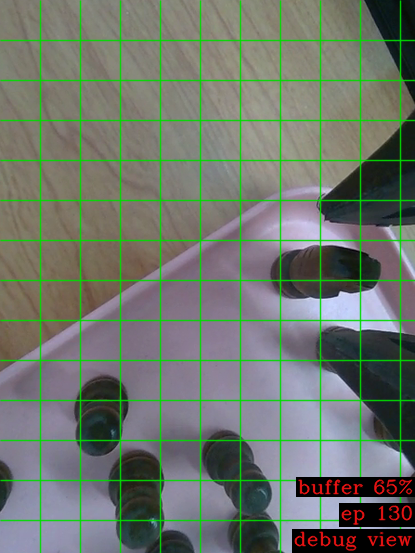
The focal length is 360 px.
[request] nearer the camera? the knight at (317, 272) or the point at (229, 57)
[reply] The knight at (317, 272)
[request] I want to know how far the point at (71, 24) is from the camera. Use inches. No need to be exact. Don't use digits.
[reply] Five inches
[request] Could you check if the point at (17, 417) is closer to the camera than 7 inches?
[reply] Yes
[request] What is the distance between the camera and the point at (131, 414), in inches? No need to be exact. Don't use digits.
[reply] Four inches
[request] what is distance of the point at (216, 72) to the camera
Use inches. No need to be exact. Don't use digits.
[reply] Five inches
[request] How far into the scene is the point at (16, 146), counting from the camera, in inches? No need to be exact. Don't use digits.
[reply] Four inches
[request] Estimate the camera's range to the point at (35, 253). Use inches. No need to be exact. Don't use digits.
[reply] Four inches
